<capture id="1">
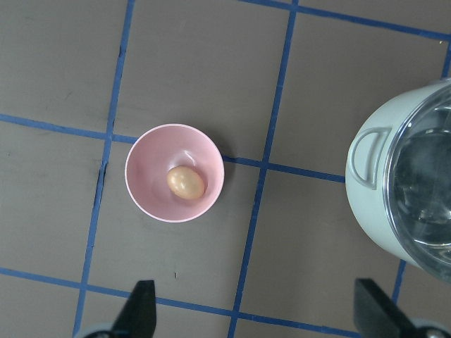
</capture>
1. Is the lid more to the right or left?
right
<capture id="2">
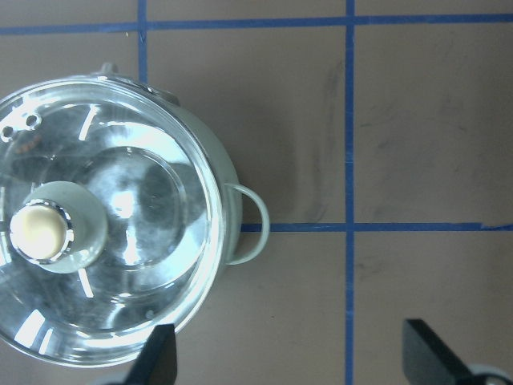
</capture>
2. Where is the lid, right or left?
left
